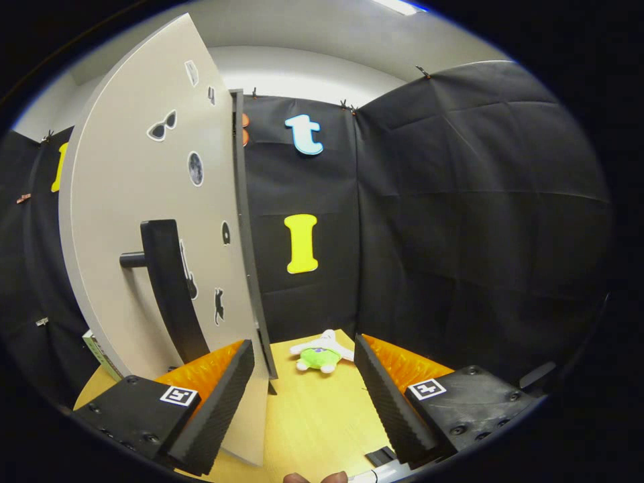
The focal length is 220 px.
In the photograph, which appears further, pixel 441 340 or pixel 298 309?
pixel 298 309

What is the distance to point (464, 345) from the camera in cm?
67.5

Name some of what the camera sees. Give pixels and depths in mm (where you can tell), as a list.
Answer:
- table (315,429)
- plush toy (320,354): 671 mm

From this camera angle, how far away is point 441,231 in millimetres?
818

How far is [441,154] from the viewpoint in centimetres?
74.6

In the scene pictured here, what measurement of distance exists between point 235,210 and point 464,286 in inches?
32.98

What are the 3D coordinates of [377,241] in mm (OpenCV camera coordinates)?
(310, 0, 1204)

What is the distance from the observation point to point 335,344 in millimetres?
756

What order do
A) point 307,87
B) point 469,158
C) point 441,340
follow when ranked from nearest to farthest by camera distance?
point 469,158
point 441,340
point 307,87

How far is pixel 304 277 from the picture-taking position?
115.2cm

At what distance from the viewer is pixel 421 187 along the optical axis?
0.883 metres

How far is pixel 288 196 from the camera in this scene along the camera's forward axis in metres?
1.068

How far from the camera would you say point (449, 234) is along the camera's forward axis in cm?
78.3

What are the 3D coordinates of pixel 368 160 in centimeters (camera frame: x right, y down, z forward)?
(27.9, -53.8, 118.4)

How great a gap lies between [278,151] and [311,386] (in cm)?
117.4

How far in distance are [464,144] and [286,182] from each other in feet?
2.775

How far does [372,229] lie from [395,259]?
0.238 m

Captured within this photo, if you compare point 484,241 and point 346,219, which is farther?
point 346,219
